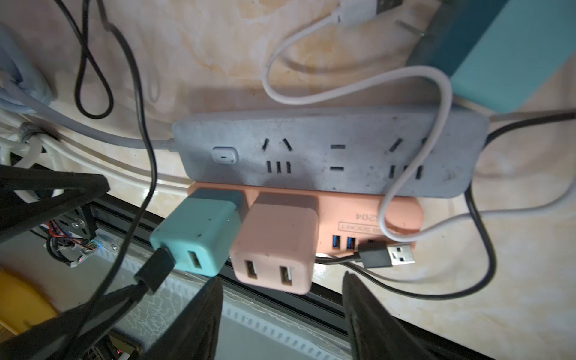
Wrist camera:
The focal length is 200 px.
Input: Needed: the hand-frame displacement taking the fingertips to the larger teal brick seen at <511, 56>. Tell me briefly.
Output: Go 91 millimetres right, 91 millimetres up and 29 millimetres forward.
Input: Pick whichever of the pink cube seen at <273, 247> and the grey power strip seen at <327, 156> is closer to the fingertips. Tell me briefly.
Output: The pink cube, it's closer.
Input: what correction lines the end effector up with the pink strip seen at <358, 215>? horizontal and vertical
Tell me briefly.
Output: 47 millimetres right and 10 millimetres up.
Input: to reach the teal cube seen at <199, 237> the gripper should move how much each direction in its frame
Tell me briefly.
Output: 45 millimetres left, 11 millimetres up and 20 millimetres forward to get there.
Input: How far are the tips of the gripper jaws from the loose USB plug seen at <390, 255>? Tell me briefly.
Output: About 73 millimetres.
